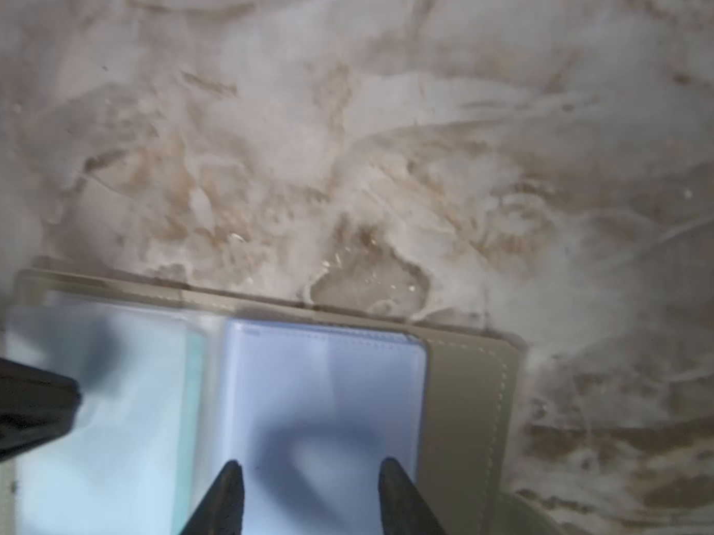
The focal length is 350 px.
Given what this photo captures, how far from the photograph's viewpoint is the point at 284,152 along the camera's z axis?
10.6cm

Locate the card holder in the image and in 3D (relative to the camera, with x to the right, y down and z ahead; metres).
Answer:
(462, 404), at (0.030, 0.038, 0.106)

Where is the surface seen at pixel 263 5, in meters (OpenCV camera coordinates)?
(-0.029, -0.074, 0.105)

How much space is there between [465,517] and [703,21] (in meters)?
0.140

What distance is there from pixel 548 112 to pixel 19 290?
6.96 inches

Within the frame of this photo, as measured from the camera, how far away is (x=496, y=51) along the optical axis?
10.5 centimetres

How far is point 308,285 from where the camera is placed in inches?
4.19

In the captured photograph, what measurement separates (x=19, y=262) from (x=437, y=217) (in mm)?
142

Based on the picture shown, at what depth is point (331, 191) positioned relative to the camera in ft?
0.348

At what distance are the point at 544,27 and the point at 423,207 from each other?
5.4 centimetres

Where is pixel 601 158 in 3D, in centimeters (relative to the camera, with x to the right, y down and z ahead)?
(6.5, -2.7, 10.5)

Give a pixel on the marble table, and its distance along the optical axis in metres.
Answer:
[306, 134], 0.106 metres

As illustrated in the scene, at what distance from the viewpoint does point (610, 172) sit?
0.105m

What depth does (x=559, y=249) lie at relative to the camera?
4.16 inches

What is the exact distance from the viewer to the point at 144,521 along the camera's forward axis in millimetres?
101

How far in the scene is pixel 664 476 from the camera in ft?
0.350
